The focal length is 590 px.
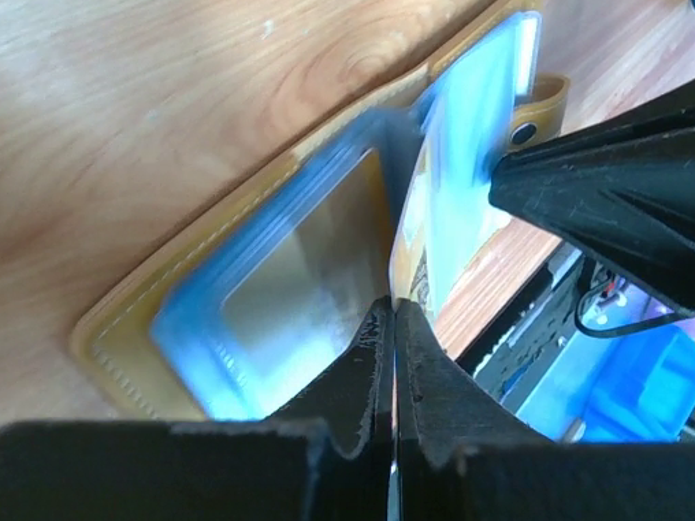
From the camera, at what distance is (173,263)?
0.12 metres

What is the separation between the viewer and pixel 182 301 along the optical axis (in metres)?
0.12

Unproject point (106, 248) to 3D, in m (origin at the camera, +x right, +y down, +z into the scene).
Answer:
(-0.043, -0.002, 0.109)

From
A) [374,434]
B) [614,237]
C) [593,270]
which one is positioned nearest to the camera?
[374,434]

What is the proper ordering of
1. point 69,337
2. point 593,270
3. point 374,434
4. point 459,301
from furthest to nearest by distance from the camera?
point 593,270 → point 459,301 → point 69,337 → point 374,434

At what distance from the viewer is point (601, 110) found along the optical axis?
28.4 cm

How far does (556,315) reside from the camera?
39.7cm

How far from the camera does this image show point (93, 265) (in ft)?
0.36

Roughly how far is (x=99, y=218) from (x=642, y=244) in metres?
0.16

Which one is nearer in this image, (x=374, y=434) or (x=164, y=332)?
(x=374, y=434)

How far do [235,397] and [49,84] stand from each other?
0.08 m

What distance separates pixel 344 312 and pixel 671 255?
111mm

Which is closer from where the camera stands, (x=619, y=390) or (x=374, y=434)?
(x=374, y=434)

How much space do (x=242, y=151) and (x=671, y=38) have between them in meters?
0.31

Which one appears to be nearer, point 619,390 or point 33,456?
point 33,456

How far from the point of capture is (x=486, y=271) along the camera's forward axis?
25.8 centimetres

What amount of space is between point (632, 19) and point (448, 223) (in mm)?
164

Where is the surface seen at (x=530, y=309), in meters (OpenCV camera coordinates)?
(0.109, 0.029, 0.346)

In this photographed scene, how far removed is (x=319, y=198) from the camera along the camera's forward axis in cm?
13.4

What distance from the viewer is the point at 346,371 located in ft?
0.32

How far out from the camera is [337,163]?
0.446 feet

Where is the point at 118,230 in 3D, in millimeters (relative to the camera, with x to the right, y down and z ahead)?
(-40, -5, 109)

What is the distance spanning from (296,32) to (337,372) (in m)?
0.07
